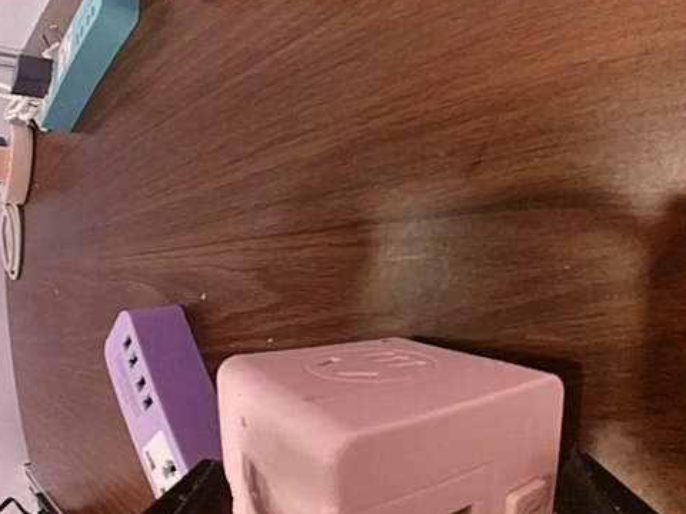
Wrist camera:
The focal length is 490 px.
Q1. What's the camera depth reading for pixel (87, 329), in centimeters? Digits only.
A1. 35

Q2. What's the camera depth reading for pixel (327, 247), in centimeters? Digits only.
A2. 17

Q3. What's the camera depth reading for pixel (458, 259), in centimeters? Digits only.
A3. 13

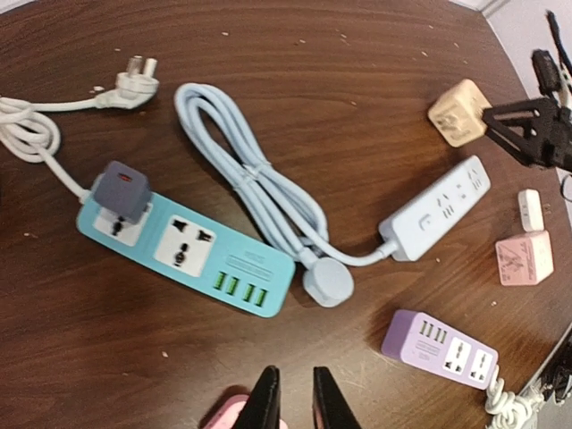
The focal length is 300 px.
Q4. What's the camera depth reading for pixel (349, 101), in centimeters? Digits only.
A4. 30

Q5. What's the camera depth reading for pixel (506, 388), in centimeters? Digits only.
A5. 32

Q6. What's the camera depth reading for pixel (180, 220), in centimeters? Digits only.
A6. 20

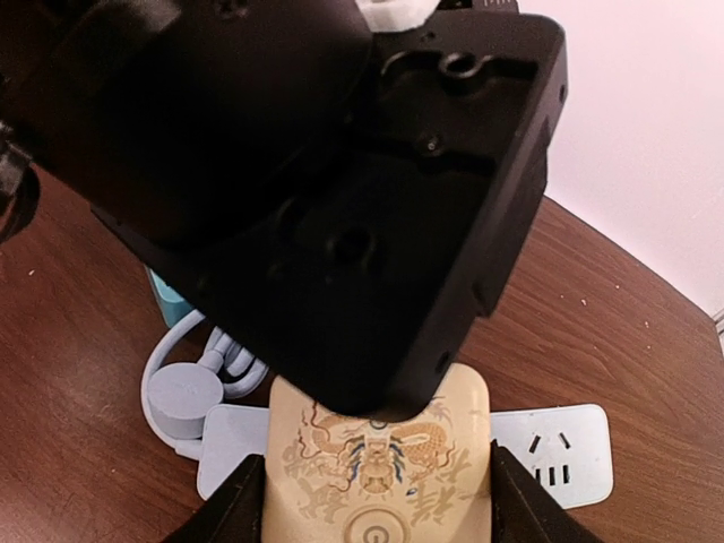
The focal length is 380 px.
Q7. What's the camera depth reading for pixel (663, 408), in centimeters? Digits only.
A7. 29

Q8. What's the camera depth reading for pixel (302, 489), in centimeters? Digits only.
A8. 8

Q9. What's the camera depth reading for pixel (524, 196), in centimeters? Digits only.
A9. 5

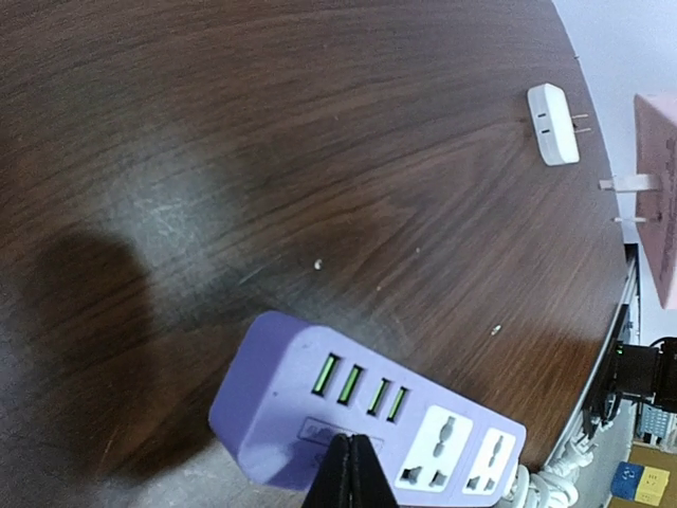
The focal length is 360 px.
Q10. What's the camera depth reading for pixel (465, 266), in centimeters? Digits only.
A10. 18

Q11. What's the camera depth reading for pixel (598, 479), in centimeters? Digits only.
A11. 41

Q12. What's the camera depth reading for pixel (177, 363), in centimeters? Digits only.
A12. 10

